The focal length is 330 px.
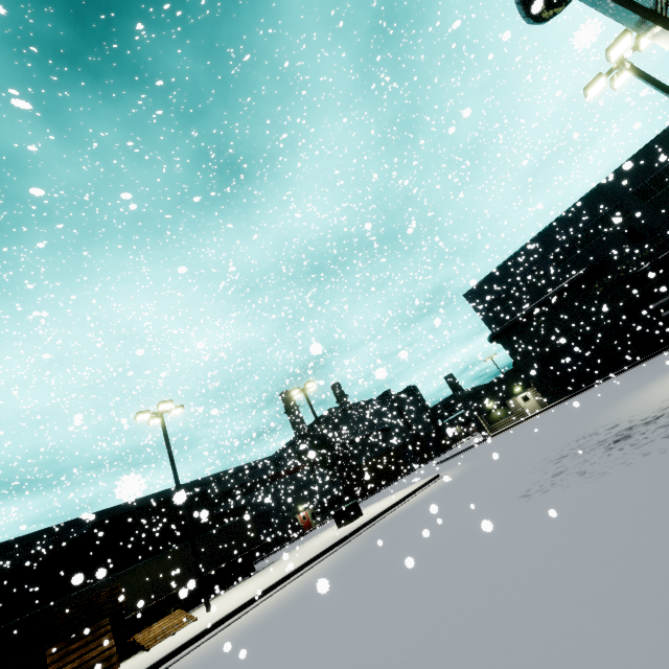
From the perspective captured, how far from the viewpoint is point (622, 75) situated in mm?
12531

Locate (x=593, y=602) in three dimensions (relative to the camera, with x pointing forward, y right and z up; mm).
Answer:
(3002, 2322, -2406)

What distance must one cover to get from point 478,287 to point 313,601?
1480 inches

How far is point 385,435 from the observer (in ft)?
217

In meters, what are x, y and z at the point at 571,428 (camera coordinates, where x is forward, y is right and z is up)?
(13.84, 9.79, -3.87)

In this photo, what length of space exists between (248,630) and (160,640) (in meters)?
7.31

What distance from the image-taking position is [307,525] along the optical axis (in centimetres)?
4547

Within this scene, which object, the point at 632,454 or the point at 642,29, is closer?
the point at 632,454

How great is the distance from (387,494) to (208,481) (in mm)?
21782

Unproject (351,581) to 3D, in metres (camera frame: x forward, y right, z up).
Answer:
(8.21, 0.42, -6.07)

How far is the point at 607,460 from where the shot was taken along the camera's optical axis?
693 cm

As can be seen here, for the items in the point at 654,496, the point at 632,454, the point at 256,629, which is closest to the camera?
the point at 654,496

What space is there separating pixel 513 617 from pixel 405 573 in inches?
149

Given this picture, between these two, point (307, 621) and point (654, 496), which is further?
point (307, 621)

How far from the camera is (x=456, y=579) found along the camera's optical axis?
5.07 metres

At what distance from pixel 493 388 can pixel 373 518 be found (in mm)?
26509

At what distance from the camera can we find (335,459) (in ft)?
79.1

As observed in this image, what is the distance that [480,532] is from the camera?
22.0 feet

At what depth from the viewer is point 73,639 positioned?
12.8 meters

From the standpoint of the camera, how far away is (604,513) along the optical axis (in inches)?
181

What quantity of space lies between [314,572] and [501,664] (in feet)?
37.6

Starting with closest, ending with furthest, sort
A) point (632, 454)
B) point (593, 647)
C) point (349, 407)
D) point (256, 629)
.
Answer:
point (593, 647) → point (632, 454) → point (256, 629) → point (349, 407)

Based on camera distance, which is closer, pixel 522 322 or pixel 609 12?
pixel 609 12
